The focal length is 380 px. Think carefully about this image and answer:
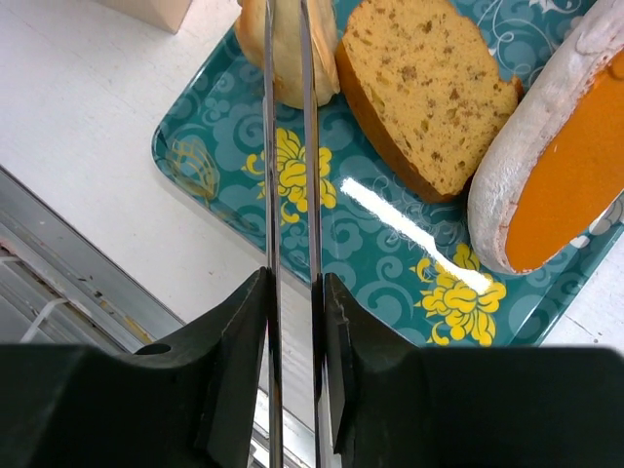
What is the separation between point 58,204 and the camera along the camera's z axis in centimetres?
26.2

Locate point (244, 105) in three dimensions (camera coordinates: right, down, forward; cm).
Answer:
(-4.5, -8.9, 25.2)

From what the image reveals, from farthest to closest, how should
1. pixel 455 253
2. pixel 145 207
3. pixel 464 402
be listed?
pixel 145 207
pixel 455 253
pixel 464 402

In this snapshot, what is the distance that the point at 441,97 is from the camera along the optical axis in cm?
21.0

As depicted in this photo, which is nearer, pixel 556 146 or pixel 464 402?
pixel 464 402

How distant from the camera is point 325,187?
0.24m

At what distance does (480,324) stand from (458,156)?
0.10 meters

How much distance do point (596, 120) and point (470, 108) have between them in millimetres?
59

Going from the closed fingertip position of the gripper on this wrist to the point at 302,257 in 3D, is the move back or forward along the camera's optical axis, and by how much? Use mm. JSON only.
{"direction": "forward", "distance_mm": 94}

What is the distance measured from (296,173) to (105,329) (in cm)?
16.8

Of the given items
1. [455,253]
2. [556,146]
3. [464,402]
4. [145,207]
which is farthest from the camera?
[145,207]

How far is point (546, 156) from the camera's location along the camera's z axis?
185 mm

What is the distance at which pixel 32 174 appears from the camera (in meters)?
0.27

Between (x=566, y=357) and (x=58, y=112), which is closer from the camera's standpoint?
(x=566, y=357)

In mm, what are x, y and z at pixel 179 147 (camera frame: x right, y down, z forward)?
(-88, -61, 254)

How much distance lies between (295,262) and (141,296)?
10.9 cm

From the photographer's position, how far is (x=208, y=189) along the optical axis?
250mm

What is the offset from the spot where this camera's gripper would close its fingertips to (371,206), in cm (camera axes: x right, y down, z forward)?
(4.4, -3.8, 9.2)

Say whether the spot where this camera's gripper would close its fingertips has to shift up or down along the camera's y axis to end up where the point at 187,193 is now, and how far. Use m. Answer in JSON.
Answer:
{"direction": "up", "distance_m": 0.045}

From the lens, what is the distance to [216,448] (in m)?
0.07

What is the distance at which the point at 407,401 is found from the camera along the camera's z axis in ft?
0.12

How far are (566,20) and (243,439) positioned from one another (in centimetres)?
29.8

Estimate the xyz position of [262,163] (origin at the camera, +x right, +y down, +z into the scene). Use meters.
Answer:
(-0.032, -0.050, 0.249)

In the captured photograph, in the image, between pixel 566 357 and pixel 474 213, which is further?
pixel 474 213

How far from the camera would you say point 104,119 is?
263mm

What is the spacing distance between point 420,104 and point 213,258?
0.16m

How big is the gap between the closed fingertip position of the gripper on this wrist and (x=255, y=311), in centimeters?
3.8
